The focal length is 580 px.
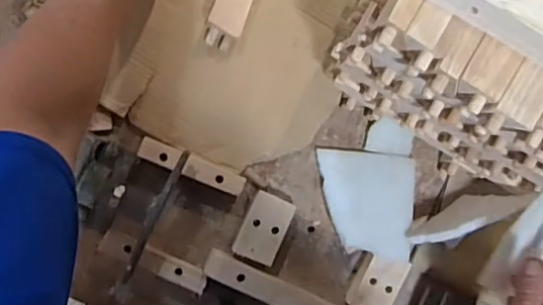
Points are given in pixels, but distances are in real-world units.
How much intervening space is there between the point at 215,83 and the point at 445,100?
0.907ft

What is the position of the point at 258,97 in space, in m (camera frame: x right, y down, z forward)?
(-0.016, -0.063, 0.693)

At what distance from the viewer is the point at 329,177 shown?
68.5cm

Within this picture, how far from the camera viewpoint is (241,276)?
0.644m

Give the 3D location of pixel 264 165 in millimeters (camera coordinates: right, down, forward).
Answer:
(-9, 17, 699)

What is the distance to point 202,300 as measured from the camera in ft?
2.245

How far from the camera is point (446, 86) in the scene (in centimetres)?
44.4

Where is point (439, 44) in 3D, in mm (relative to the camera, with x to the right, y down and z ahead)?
(122, -77, 432)

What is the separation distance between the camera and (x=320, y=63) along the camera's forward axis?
0.696 meters

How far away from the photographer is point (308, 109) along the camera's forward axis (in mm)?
699

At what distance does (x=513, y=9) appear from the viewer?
0.398m

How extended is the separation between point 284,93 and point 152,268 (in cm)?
25.6

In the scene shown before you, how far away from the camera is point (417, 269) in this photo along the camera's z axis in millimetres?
711

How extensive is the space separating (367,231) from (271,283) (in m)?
0.129

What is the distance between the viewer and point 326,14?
2.326 feet
